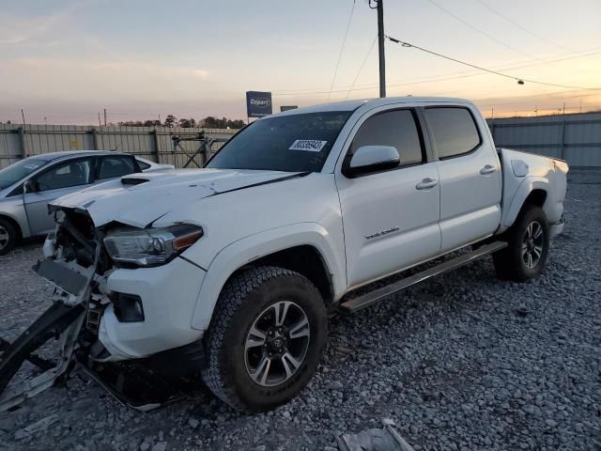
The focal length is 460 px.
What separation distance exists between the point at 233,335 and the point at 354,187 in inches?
53.3

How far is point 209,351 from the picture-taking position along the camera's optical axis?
2.58 m

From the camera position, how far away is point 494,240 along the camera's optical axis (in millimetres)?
5035

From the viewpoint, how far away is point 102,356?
102 inches

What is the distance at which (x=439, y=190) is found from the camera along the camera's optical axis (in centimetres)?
393

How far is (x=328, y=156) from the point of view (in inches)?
131

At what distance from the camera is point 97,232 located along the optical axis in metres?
2.71

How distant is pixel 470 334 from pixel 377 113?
6.62 ft

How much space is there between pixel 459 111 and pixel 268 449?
11.6 ft

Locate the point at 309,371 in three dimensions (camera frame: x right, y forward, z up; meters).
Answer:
(0.06, 3.02, -0.95)

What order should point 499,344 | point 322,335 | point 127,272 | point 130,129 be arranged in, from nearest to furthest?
point 127,272 < point 322,335 < point 499,344 < point 130,129

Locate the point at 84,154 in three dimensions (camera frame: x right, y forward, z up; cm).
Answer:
(-387, 834, 127)

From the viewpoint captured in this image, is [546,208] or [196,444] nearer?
[196,444]

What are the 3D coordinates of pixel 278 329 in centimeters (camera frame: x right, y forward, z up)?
(-14, 285, -64)

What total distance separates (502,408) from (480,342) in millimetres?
963

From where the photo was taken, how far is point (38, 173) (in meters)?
7.81

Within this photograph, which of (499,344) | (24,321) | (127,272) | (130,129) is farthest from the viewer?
(130,129)

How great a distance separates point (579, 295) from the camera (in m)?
4.79

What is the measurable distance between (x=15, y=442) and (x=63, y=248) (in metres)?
1.22

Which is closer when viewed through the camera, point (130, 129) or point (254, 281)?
point (254, 281)

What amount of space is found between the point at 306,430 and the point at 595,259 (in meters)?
5.11

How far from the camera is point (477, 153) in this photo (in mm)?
4480

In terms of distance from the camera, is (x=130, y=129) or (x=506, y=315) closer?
(x=506, y=315)
